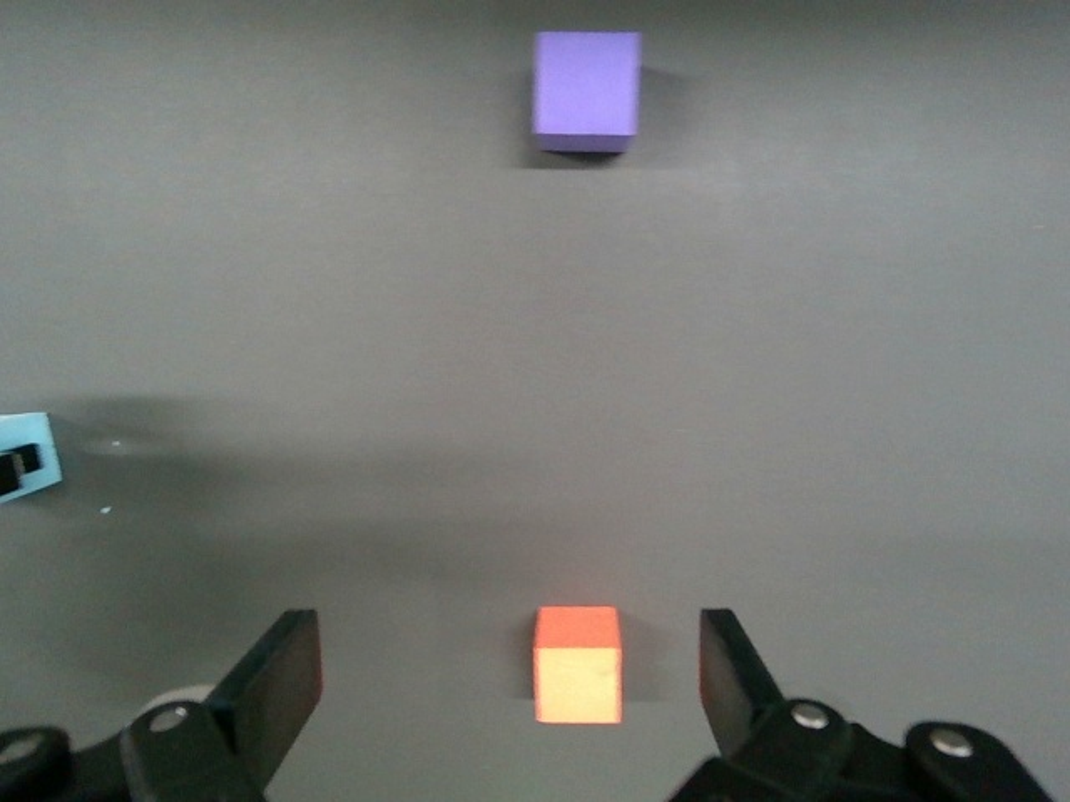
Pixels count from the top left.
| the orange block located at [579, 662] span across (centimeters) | 6.6 |
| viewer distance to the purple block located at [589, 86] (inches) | 15.4 |
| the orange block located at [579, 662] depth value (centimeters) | 47.0 |
